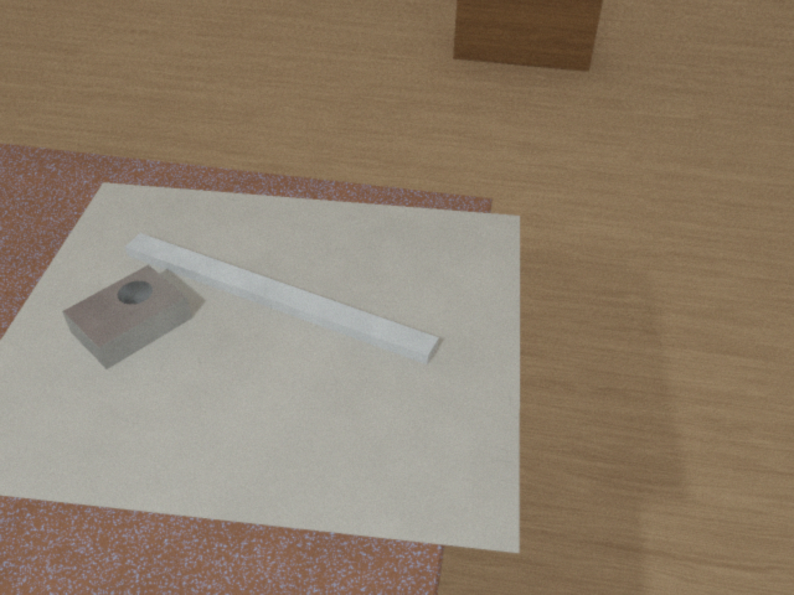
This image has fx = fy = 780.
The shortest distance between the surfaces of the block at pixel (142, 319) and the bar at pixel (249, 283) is 2.0 cm.
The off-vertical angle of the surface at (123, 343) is 0°.
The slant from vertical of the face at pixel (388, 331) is 90°.
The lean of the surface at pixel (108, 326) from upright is 90°.
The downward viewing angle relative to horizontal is 44°.
